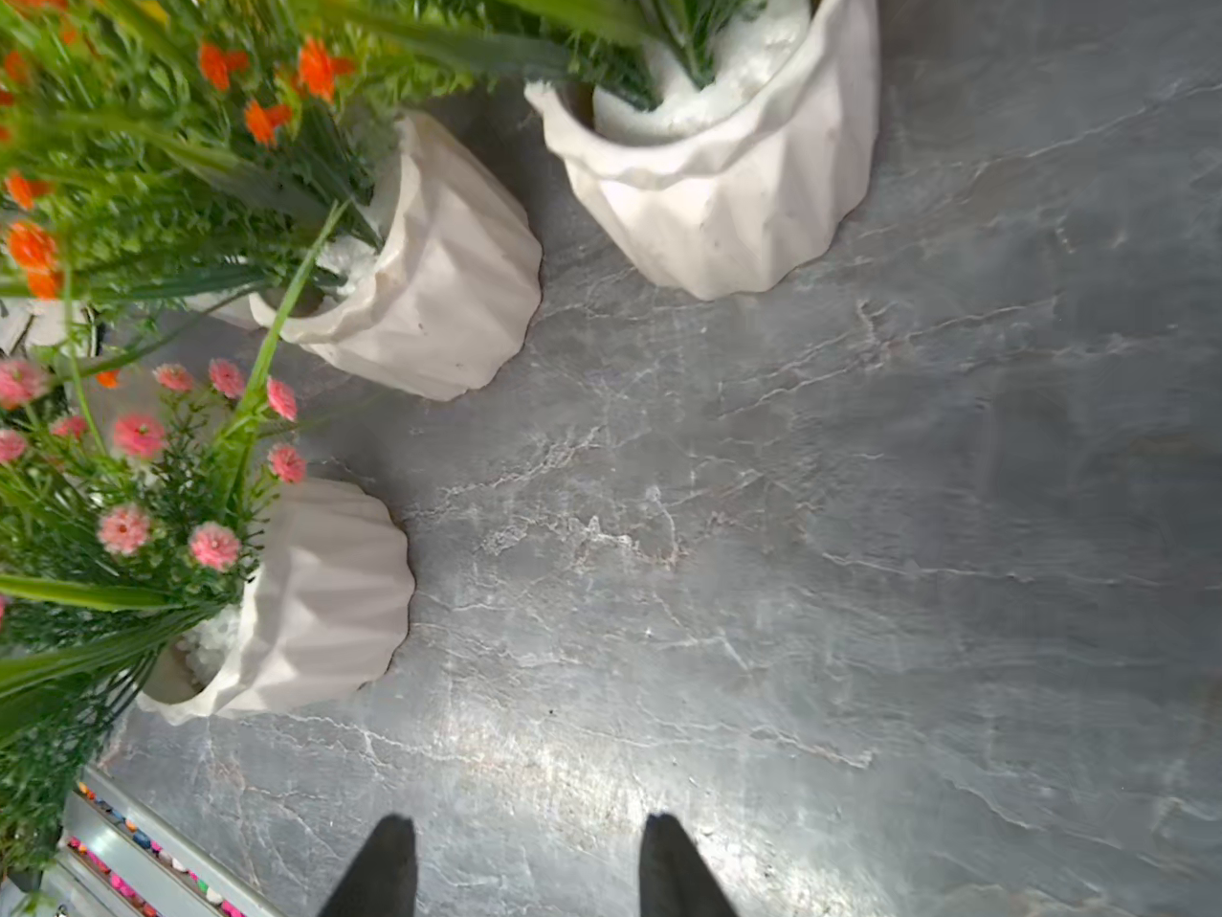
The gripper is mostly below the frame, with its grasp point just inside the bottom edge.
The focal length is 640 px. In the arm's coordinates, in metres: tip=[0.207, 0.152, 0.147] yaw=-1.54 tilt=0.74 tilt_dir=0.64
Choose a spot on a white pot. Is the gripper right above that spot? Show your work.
White pot: at (722, 205)
Where the gripper would land: (714, 704)
Offset right in the image: about 0.018 m
Offset up in the image: about 0.129 m
Image right, in the arm's axes = (cos(yaw), sin(yaw)) = (cos(-1.54), sin(-1.54)) = (0.031, -1.000)
Image up, in the arm's axes = (-sin(yaw), cos(yaw)) = (1.000, 0.031)
Move = offset right * image right + offset up * image up = 0.018 * (0.031, -1.000) + 0.129 * (1.000, 0.031) = (0.130, -0.014) m
New position = tip + move = (0.207, 0.152) + (0.130, -0.014) = (0.337, 0.138) m
Length of the move = sqrt(0.130^2 + (-0.014)^2) = 0.131 m
Lined up (within 0.02 m)? 0.131 >= 0.02, so no
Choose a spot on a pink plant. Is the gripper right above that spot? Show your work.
Pink plant: at (212, 540)
Where the gripper would land: (714, 704)
Offset right in the image: about -0.086 m
Offset up in the image: about 0.046 m
Image right, in the arm's axes = (cos(yaw), sin(yaw)) = (cos(-1.54), sin(-1.54)) = (0.031, -1.000)
Image up, in the arm's axes = (-sin(yaw), cos(yaw)) = (1.000, 0.031)
Move = offset right * image right + offset up * image up = -0.086 * (0.031, -1.000) + 0.046 * (1.000, 0.031) = (0.043, 0.087) m
New position = tip + move = (0.207, 0.152) + (0.043, 0.087) = (0.250, 0.239) m
Length of the move = sqrt(0.043^2 + 0.087^2) = 0.097 m
Lined up (within 0.02 m)? 0.097 >= 0.02, so no
